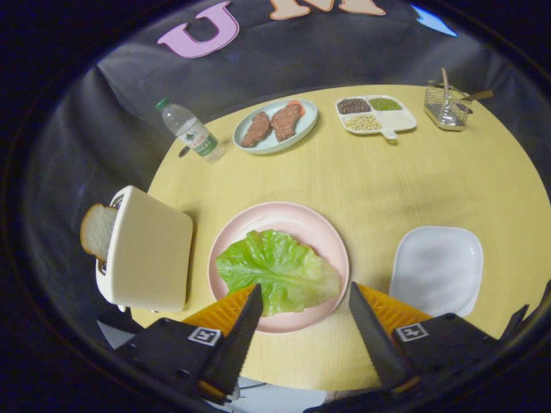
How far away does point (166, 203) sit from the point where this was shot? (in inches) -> 18.6
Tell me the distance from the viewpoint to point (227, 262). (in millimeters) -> 251
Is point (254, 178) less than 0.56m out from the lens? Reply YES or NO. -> YES.
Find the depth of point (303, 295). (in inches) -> 8.0
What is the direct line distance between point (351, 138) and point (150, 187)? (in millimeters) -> 665
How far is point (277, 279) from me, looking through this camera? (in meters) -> 0.224
